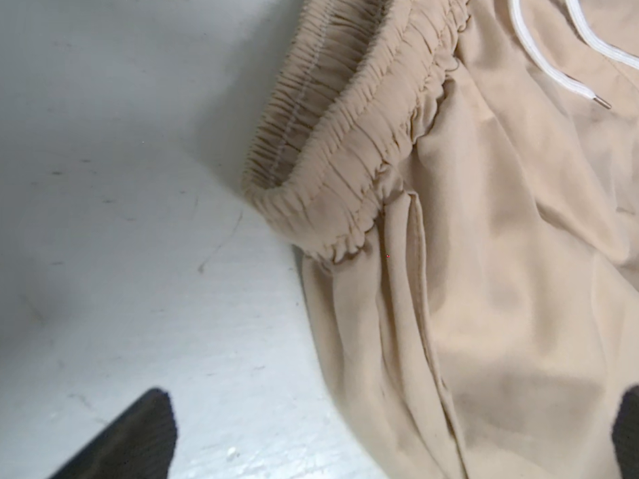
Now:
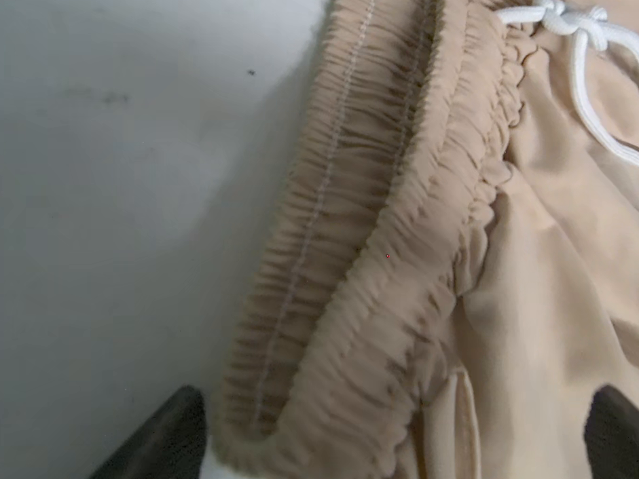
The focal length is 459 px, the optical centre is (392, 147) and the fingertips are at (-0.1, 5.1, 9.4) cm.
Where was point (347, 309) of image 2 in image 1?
[335, 120]
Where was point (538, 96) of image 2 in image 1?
[483, 14]
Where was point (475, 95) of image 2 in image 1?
out of view
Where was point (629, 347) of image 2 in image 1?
[549, 221]
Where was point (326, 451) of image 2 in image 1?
[320, 204]
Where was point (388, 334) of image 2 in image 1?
[364, 147]
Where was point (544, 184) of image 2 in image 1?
[484, 79]
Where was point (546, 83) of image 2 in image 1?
[491, 6]
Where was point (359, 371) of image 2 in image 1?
[342, 166]
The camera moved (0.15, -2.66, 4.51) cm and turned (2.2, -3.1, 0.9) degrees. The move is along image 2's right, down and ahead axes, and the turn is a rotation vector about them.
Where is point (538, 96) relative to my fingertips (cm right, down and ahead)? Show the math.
Match in image 1: (483, 14)
Lens distortion: small, but non-square pixels can throw off triangulation
Estimated depth ≈ 14.4 cm
Right of the camera = (x − centre x) × depth / focal length = (538 − 392) × 14.4 / 459 = 4.6 cm
Down from the camera = (y − centre y) × depth / focal length = (96 − 147) × 14.4 / 459 = -1.6 cm
From the fingertips = (right, down, depth) − fingertips = (4.6, -1.6, 14.4) − (-0.1, 5.1, 9.4) = (4.7, -6.7, 5.0) cm
Is that point where the fingertips would close? no
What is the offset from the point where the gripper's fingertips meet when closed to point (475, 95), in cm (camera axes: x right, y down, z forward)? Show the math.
Match in image 1: out of view, so can't triangulate
Estimated depth ≈ 12.0 cm
Right of the camera = (x − centre x) × depth / focal length = (475 − 392) × 12.0 / 459 = 2.2 cm
Down from the camera = (y − centre y) × depth / focal length = (95 − 147) × 12.0 / 459 = -1.4 cm
From the fingertips = (right, down, depth) − fingertips = (2.2, -1.4, 12.0) − (-0.1, 5.1, 9.4) = (2.3, -6.5, 2.6) cm
Is that point where the fingertips would close? no
